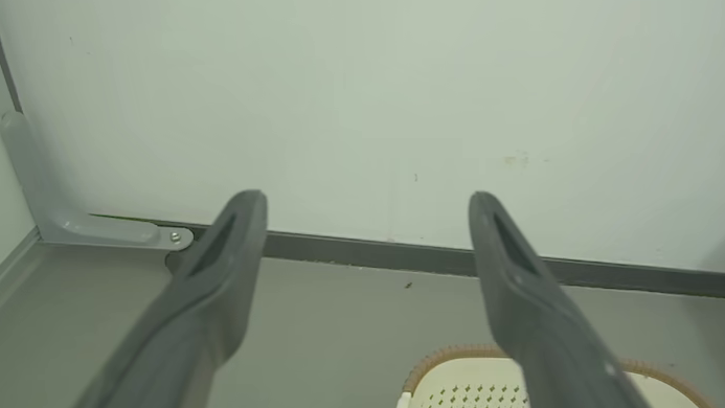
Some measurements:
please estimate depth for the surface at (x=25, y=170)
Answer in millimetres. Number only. 662
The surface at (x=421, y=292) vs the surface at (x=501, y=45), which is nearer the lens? surface at (x=501, y=45)
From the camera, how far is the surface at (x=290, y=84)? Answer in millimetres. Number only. 620
